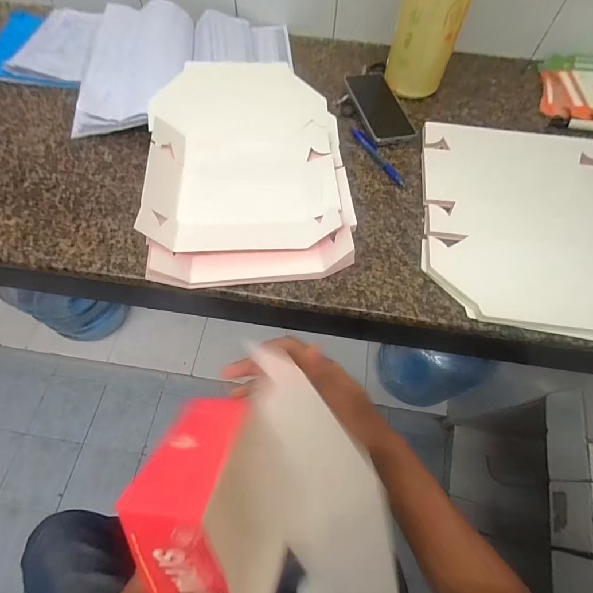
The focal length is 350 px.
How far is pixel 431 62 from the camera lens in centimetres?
57.1

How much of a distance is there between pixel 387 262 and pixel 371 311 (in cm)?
7.7

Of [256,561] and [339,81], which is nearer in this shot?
[256,561]

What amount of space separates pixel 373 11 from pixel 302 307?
0.628m

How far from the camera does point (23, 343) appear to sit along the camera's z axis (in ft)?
3.994

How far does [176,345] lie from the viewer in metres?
1.246

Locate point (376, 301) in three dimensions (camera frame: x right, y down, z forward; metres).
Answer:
(0.103, 0.006, 0.448)

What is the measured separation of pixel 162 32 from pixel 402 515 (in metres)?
0.818

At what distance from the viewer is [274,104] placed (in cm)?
57.1

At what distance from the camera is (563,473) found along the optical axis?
0.597m

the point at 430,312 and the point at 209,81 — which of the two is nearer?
the point at 430,312

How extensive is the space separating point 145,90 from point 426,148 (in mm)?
469

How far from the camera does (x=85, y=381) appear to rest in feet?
3.959

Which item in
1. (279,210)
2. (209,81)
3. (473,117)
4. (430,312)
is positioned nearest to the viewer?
(430,312)

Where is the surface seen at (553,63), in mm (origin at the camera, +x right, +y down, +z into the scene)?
(485, -440, 658)

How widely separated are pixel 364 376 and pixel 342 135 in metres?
0.851

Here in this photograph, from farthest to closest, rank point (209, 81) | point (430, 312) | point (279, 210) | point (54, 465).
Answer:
point (54, 465)
point (209, 81)
point (279, 210)
point (430, 312)

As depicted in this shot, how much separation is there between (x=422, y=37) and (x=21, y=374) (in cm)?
148.3

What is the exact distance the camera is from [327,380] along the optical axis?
302 mm

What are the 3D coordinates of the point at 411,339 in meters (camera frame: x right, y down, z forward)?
(0.233, 0.086, 0.704)

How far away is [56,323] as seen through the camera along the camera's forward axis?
1.144 meters

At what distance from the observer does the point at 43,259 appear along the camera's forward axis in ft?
1.512

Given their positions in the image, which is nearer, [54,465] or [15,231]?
[15,231]
